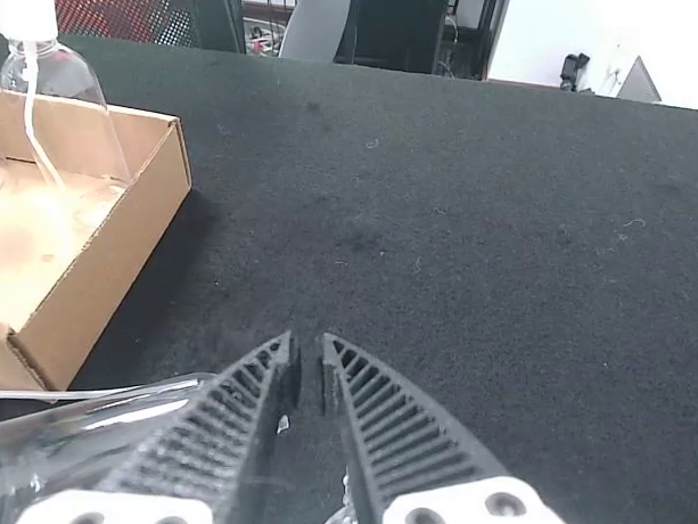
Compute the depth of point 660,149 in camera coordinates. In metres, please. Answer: 0.341
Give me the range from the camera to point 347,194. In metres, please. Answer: 0.305
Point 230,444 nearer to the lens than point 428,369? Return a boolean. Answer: True
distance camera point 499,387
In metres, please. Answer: 0.232
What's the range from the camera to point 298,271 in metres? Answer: 0.268
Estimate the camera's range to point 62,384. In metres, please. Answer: 0.221
